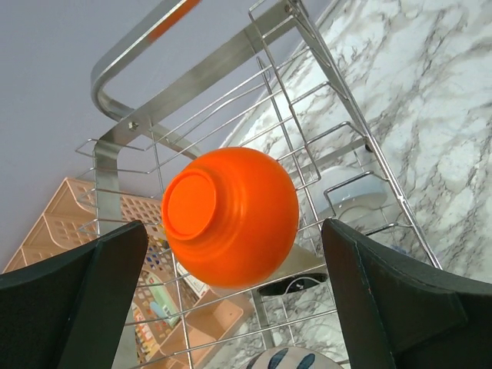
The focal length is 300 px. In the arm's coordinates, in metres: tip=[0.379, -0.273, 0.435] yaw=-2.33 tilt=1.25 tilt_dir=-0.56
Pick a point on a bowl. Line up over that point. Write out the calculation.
Bowl: pixel (229, 209)
Where the gripper would land: (283, 240)
Offset right in the picture ≈ -0.021 m
Offset up in the picture ≈ 0.017 m
Picture right, in the arm's axes = (cos(yaw), sin(yaw)) = (cos(-2.33), sin(-2.33)) = (-0.688, -0.725)
Picture up, in the arm's axes = (-sin(yaw), cos(yaw)) = (0.725, -0.688)
Move = offset right × picture right + offset up × picture up = -0.021 × (-0.688, -0.725) + 0.017 × (0.725, -0.688) = (0.027, 0.004) m
Goal = tip + move = (0.379, -0.273) + (0.027, 0.004) = (0.406, -0.269) m
Length of the move = √(0.027² + 0.004²) = 0.027 m
Already lined up (within 0.02 m)? 0.027 ≥ 0.02, so no
